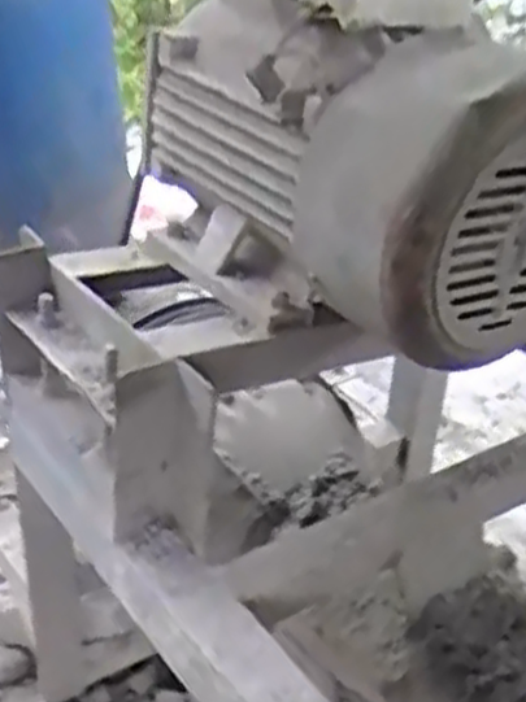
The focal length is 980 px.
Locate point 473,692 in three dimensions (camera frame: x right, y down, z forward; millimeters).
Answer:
(205, 332, 921)

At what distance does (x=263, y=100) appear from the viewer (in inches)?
33.29

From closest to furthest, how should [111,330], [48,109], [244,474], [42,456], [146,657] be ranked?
[111,330] < [42,456] < [244,474] < [146,657] < [48,109]

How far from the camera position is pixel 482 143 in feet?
2.29

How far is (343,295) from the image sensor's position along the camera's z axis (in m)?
0.81

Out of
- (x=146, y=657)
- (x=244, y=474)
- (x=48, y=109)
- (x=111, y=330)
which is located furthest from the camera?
(x=48, y=109)

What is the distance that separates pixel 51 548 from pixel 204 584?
1.342 ft

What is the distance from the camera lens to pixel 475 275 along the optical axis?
2.656 feet

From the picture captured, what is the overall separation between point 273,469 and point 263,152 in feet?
1.38

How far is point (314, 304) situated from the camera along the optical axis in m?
0.92

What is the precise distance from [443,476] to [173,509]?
0.933ft

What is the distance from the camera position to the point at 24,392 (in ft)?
3.29

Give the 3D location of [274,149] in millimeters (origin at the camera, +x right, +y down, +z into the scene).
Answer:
(10, -168, 842)

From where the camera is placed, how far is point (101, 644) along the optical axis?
1.39 meters

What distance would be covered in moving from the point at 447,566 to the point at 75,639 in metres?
0.61

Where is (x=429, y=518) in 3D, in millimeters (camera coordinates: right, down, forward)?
(168, 169, 975)

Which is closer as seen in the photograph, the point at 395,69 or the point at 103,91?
the point at 395,69

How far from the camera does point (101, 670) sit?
139.1 centimetres

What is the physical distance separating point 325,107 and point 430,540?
0.43m

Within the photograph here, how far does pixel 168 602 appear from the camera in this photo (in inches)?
32.03

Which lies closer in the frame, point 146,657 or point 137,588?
point 137,588

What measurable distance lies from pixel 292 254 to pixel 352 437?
0.41 meters

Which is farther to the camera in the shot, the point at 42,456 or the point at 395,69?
the point at 42,456
